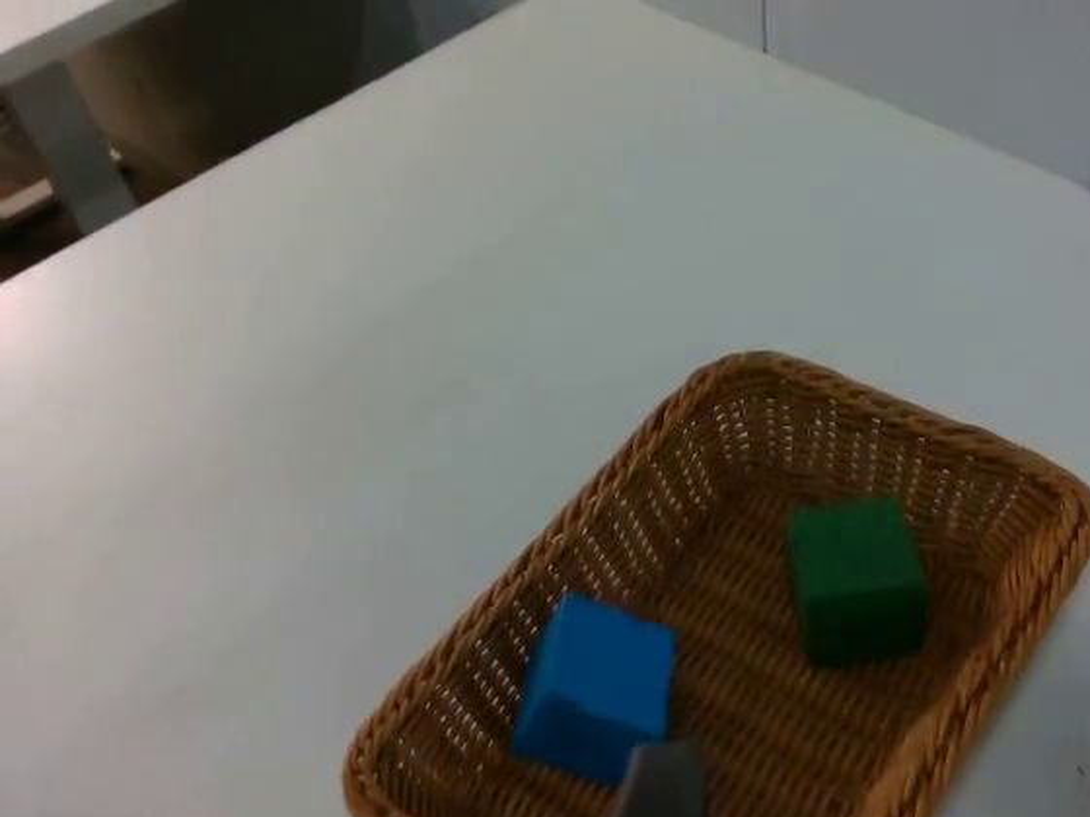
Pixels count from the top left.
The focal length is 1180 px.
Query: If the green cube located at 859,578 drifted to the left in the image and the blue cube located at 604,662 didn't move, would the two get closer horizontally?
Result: yes
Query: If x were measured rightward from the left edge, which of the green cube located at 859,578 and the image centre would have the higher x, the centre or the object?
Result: the object
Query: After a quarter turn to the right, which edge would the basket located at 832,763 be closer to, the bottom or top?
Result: bottom
